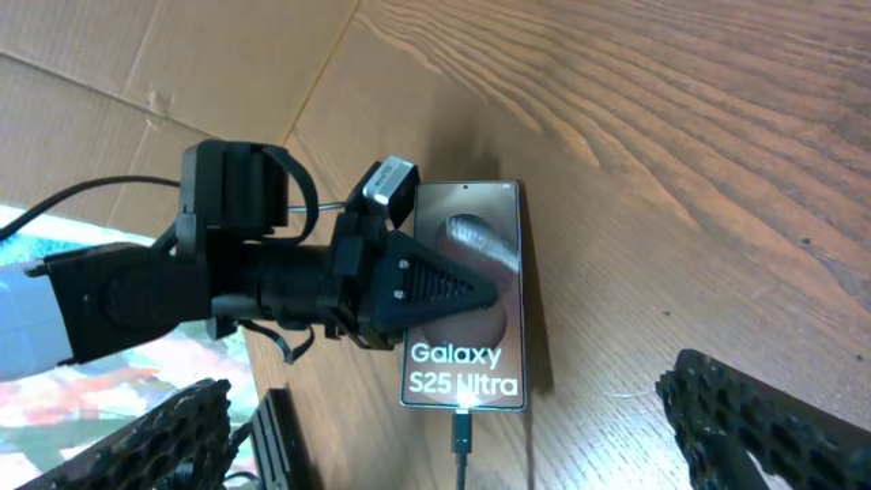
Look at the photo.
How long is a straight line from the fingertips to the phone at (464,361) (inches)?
Distance is 7.5 in.
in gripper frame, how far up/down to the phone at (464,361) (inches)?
Shift 4.5 in down.
